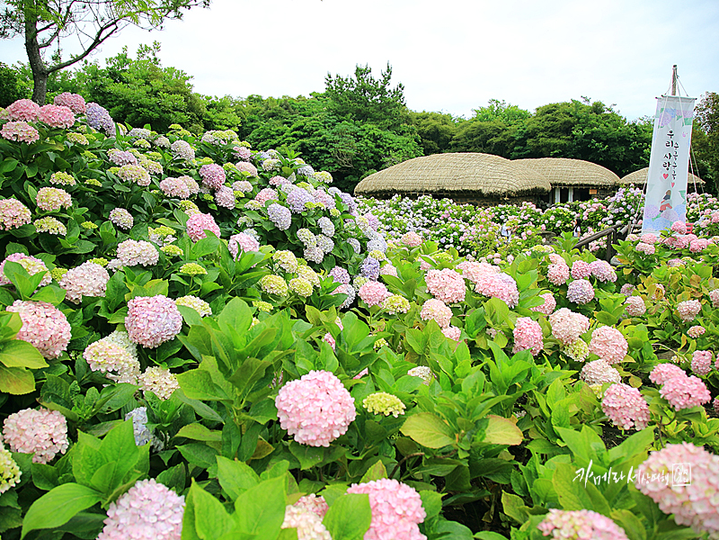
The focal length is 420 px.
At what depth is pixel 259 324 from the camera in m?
1.12

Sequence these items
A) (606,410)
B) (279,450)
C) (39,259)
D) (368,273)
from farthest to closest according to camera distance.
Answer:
(368,273) > (39,259) > (606,410) > (279,450)

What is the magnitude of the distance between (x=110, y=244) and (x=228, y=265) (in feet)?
2.02

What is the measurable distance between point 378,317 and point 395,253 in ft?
4.71

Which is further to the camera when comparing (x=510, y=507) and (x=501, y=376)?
(x=501, y=376)

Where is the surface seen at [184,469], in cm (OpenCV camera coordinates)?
(-38, 43, 89)

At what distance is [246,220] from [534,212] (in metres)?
7.76

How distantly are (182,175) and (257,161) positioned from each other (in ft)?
2.99

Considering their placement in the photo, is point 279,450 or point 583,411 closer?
point 279,450

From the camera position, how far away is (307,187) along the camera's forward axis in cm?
308

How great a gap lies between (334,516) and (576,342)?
4.48 feet

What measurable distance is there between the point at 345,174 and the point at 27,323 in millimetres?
22639

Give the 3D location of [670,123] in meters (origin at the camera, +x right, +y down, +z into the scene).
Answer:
(3.80, -1.79, 5.27)

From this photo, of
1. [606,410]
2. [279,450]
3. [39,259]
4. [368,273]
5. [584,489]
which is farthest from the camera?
[368,273]

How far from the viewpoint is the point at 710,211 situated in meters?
6.92

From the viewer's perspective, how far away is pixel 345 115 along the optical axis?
25248 mm

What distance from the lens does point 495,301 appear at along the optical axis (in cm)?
167

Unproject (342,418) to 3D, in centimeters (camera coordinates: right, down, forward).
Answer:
(-3, 30, 83)

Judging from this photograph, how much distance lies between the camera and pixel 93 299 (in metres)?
1.43

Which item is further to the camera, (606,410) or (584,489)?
(606,410)

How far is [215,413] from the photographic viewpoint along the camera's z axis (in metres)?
0.90

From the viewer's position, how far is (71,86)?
47.7 ft

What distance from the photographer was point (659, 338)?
2.46 metres
